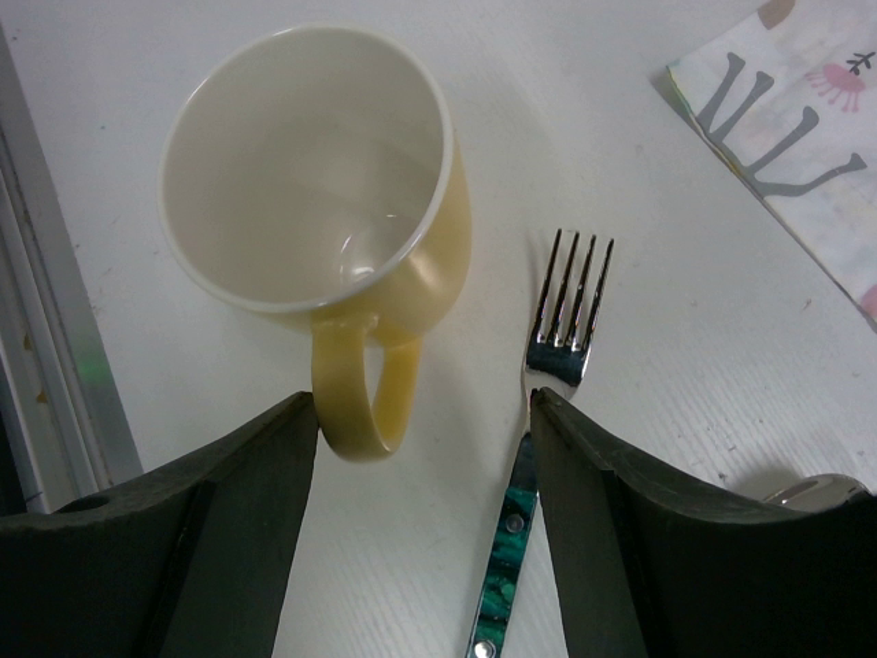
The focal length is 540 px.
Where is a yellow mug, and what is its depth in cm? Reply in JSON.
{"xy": [315, 198], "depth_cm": 20.3}
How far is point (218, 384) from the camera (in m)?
0.241
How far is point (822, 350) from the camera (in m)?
0.199
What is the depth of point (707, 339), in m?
0.207
